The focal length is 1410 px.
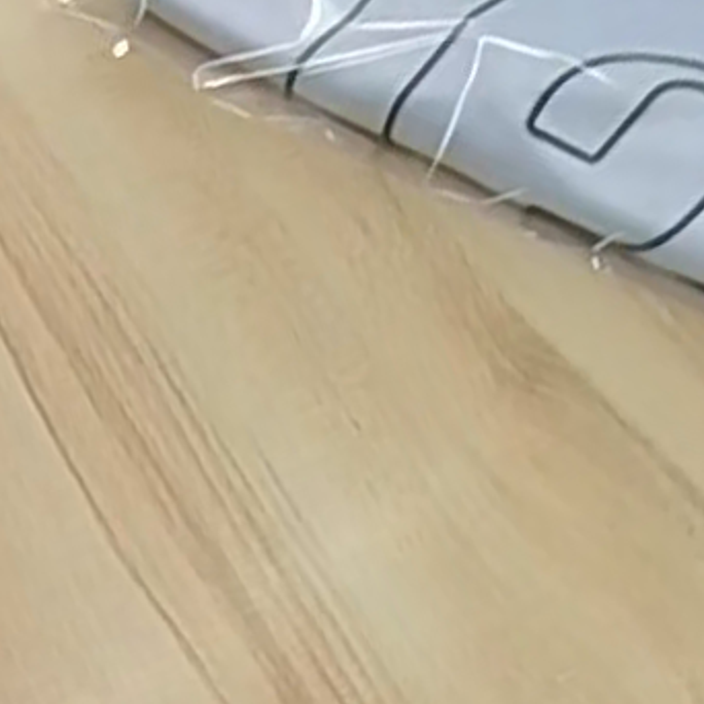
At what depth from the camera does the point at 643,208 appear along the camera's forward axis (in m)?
0.410

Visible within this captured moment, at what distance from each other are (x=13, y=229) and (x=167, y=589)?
13.0 cm

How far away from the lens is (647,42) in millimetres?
430

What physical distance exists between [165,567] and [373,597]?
5.5 cm

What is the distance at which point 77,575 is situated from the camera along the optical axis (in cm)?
36.9

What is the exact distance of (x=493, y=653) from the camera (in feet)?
1.158

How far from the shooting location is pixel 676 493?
37.9 cm

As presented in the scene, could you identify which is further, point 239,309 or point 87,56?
point 87,56

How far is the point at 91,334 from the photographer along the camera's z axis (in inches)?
16.14

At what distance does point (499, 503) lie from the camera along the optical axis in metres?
0.378

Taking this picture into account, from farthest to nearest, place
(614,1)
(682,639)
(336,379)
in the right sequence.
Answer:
(614,1) → (336,379) → (682,639)

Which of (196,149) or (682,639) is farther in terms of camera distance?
(196,149)

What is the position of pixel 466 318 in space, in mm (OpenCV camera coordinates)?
(34, -10, 411)

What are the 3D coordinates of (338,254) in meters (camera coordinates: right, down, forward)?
(-0.004, -0.029, 0.425)

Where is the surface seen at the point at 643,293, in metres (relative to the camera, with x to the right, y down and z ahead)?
(0.086, -0.017, 0.411)

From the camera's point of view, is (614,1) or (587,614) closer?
(587,614)

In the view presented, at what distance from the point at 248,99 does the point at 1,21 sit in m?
0.091

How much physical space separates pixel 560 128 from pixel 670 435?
9.8 centimetres

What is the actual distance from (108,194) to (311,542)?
0.432 feet

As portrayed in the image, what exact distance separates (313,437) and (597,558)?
0.085 metres

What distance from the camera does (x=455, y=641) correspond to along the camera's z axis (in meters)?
0.355

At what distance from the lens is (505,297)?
41.3cm

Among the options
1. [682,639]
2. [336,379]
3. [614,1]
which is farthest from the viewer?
[614,1]
